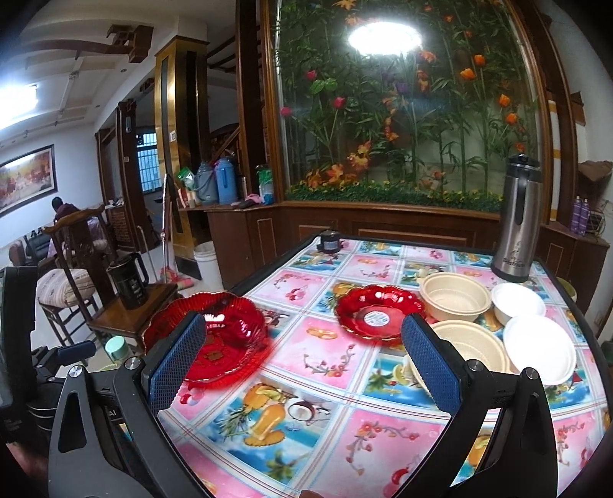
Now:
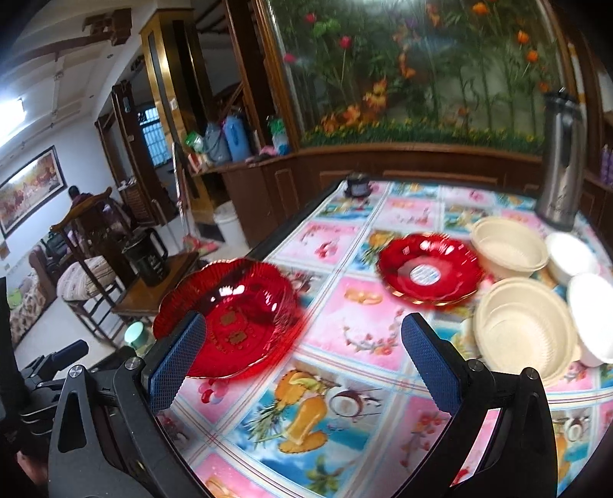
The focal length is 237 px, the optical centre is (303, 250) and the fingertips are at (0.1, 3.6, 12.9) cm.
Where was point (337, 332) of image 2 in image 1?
[298, 358]
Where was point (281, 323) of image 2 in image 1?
[253, 347]
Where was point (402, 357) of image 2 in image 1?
[350, 379]
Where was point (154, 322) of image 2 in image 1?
[145, 333]
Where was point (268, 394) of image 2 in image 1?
[237, 400]
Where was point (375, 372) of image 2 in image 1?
[327, 389]
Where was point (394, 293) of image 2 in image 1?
[348, 331]
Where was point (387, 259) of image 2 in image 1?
[345, 305]
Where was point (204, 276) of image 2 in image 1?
[190, 302]
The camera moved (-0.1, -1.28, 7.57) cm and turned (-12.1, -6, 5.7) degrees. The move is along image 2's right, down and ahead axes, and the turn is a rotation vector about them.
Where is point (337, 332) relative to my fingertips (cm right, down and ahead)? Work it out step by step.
Same point in image 1: (298, 358)
Lens distortion: too large to triangulate
Estimated depth ≈ 27.2 cm
Right of the camera ≈ 4.2 cm
Down from the camera ≈ 9.9 cm
From the fingertips = (right, down, depth) - fingertips = (4.2, 9.9, 27.2) - (0.1, 3.6, 12.9) = (4.1, 6.3, 14.3) cm
Is that point where the fingertips would close? no
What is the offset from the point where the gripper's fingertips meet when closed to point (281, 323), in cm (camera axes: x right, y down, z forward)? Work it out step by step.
Same point in image 1: (253, 347)
Lens distortion: too large to triangulate
Estimated depth ≈ 27.4 cm
Right of the camera ≈ -2.6 cm
Down from the camera ≈ 8.9 cm
From the fingertips = (right, down, depth) - fingertips = (-2.6, 8.9, 27.4) - (0.1, 3.6, 12.9) = (-2.7, 5.3, 14.5) cm
Is that point where the fingertips would close? no
